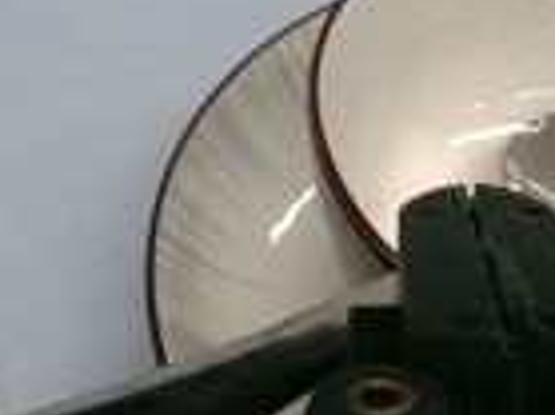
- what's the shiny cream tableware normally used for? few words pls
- holding or serving food
- Which one's nearer, the point at (x=201, y=25) or the point at (x=465, y=69)?
- the point at (x=465, y=69)
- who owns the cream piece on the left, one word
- unknown
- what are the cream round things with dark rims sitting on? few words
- a pale blue-grey surface
- distance from camera to the point near (x=185, y=397) in cm?
- 9.1 centimeters
- Looking at this photo, what's the depth of the point at (x=389, y=41) in cm?
- 17.0 centimeters
